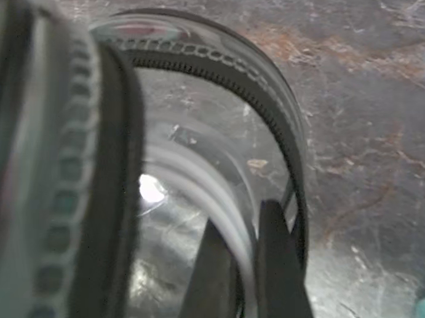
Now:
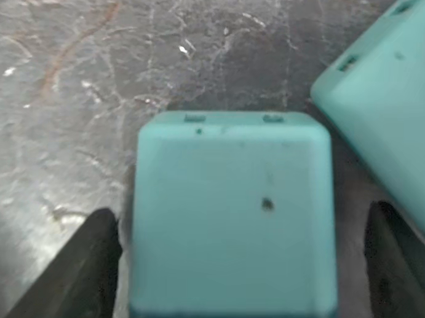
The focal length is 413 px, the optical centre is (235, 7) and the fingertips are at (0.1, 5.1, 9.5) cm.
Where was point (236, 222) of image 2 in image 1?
out of view
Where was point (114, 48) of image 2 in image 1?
[383, 225]
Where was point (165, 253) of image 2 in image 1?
out of view
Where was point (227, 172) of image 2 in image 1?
out of view
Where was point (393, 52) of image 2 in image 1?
out of view
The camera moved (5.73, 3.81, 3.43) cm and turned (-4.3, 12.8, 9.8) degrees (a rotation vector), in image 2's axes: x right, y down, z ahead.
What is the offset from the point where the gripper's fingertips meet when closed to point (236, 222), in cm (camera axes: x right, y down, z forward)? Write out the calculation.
Match in image 1: out of view, so can't triangulate
Estimated depth ≈ 8.1 cm
Right of the camera ≈ 0.0 cm
Down from the camera ≈ 3.9 cm
From the fingertips = (right, down, depth) − fingertips = (0.0, 3.9, 8.1) − (0.1, 5.1, 9.5) = (-0.1, -1.2, -1.4) cm
If I closed now, would that point be between the fingertips? maybe
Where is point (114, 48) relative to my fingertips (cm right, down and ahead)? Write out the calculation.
Match in image 1: (383, 225)
Lens distortion: small
Corrected for the turn = (383, 225) rotated by (4.3, -12.8, -9.8) degrees = (311, 158)
Shift in x = 311 − 114 = 197 px
Pixels from centre = 311 − 235 = 76 px
Depth = (focal length × move right − pixels from centre × move ahead) ÷ shift = (413 × 5.73 − 76 × 3.43) ÷ 197 = (2366.49 − 260.68) ÷ 197 = 2105.81 ÷ 197 = 10.7 cm
Right of the camera = (x − centre x) × depth ÷ focal length = (114 − 235) × 10.7 ÷ 413 = -3.1 cm
Down from the camera = (y − centre y) × depth ÷ focal length = (48 − 7) × 10.7 ÷ 413 = 1.1 cm
From the fingertips = (right, down, depth) − fingertips = (-3.1, 1.1, 10.7) − (0.1, 5.1, 9.5) = (-3.2, -4.0, 1.2) cm
If I closed now, would that point be between the fingertips? no
